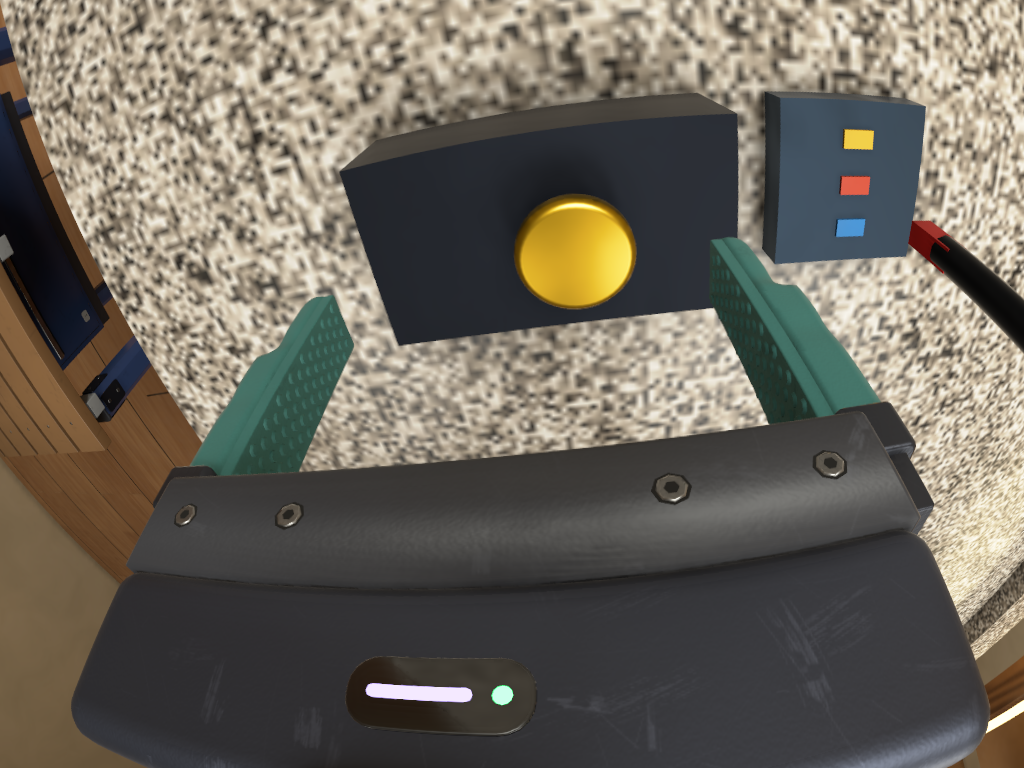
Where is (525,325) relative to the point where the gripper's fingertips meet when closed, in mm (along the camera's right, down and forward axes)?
(5, -4, 119)

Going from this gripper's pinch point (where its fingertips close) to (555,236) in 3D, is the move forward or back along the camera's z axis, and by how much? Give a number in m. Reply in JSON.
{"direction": "forward", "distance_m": 0.056}

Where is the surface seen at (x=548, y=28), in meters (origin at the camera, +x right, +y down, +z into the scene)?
(0.019, -0.182, 0.227)

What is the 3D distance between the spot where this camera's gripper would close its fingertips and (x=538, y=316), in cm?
11.6

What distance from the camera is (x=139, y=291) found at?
0.33m

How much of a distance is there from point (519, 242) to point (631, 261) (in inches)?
1.87

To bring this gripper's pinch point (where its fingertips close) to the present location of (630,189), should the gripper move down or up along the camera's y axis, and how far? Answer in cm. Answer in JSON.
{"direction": "up", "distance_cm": 6.0}

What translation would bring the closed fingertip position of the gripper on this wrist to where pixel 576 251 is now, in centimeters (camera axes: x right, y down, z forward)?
(2.4, -2.8, 6.0)

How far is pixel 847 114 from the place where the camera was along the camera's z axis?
219mm

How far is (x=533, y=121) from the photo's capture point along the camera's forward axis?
225 millimetres

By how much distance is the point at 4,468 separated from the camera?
2107 millimetres

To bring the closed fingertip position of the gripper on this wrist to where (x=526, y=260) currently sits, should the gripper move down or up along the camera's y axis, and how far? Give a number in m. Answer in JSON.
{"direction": "up", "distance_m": 0.025}

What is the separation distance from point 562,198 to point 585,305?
49 mm

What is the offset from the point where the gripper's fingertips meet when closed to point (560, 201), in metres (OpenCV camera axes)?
(0.017, -0.046, 0.049)

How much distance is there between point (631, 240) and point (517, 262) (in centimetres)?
4.8

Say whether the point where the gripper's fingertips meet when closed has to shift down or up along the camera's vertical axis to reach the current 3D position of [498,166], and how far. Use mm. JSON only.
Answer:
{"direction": "up", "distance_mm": 69}

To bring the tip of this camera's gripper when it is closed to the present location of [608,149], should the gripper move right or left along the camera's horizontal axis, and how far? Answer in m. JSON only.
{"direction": "right", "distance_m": 0.039}

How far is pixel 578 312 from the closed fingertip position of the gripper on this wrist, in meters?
0.12

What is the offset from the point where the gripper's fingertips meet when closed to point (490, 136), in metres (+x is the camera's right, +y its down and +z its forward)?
(-0.012, -0.082, 0.062)

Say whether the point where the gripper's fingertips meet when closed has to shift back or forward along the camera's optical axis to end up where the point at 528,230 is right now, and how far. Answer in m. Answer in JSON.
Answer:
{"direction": "forward", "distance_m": 0.056}
